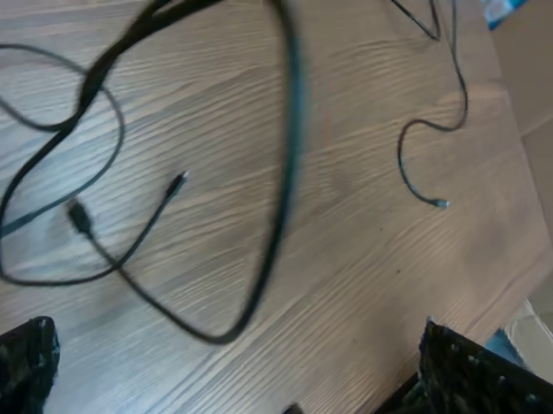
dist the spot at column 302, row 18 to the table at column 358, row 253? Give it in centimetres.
about 33.7 cm
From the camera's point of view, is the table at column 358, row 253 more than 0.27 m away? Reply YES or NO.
YES
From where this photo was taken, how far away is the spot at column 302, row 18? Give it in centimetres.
about 52.1 cm
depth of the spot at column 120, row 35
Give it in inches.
about 14.9 in
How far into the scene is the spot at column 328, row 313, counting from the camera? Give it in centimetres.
about 50.1 cm
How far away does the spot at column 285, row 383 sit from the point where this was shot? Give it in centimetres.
about 45.3 cm
